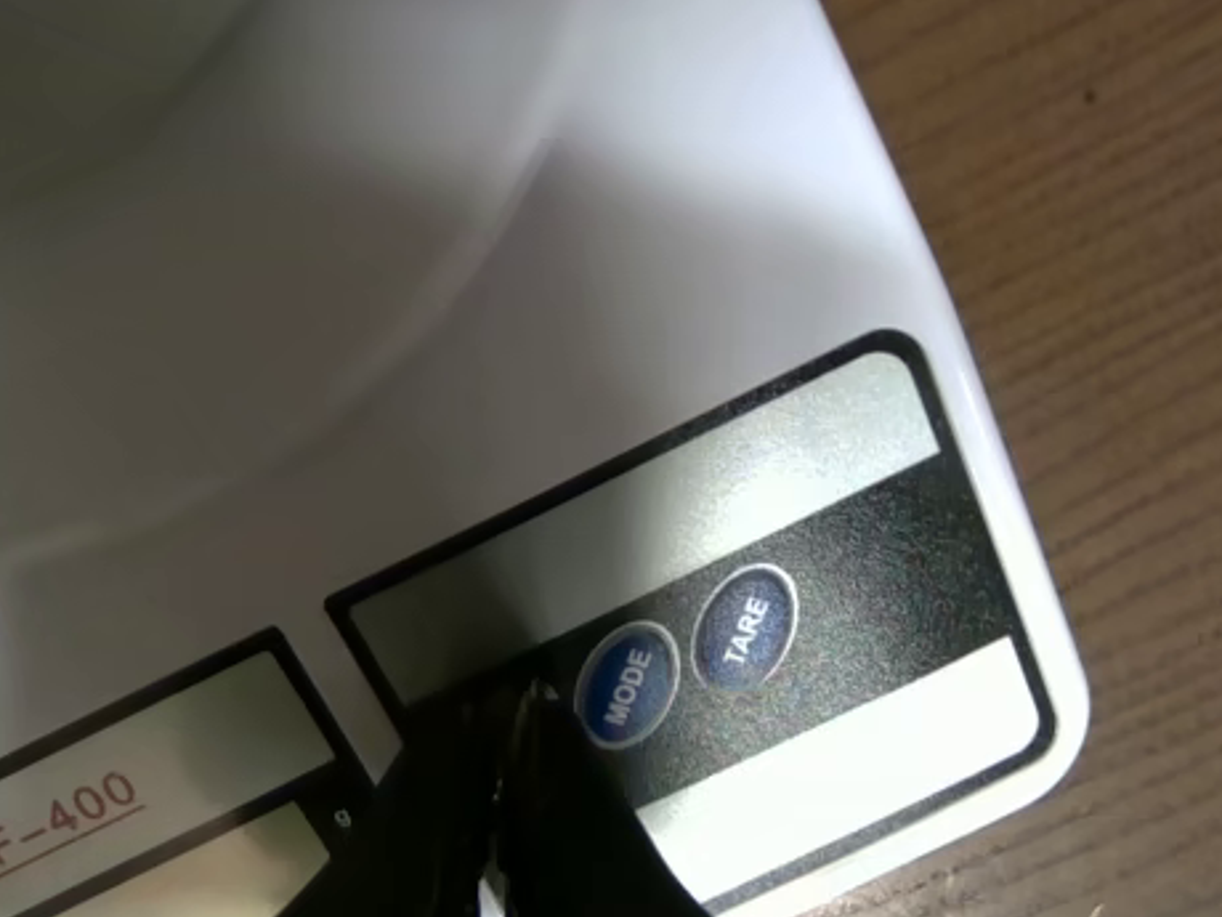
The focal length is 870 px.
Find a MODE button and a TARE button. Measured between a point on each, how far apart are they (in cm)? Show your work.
MODE button: at (617, 679), depth ≈ 9.6 cm
TARE button: at (747, 628), depth ≈ 9.6 cm
Gap in the image plane ≈ 1.5 cm
Depth gap = 9.6 − 9.6 = 0.0 cm
Distance = √(gap in the image plane² + depth gap²) = √(1.5² + 0.0²) = 1.5 cm
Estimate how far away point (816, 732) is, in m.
0.10
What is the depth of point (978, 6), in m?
0.11
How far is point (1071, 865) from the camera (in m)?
0.12
